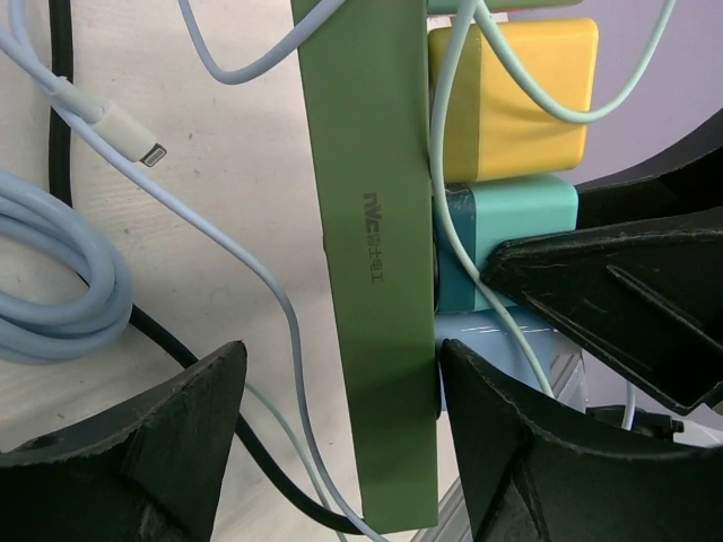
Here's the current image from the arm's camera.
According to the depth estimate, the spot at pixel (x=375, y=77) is 0.101 m from the camera.
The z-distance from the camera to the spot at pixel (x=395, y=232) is 0.117 m.
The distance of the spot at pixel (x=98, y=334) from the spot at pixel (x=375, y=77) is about 0.145 m.
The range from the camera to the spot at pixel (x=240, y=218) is 0.242 m.
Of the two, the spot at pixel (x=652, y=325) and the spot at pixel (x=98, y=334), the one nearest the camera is the spot at pixel (x=652, y=325).
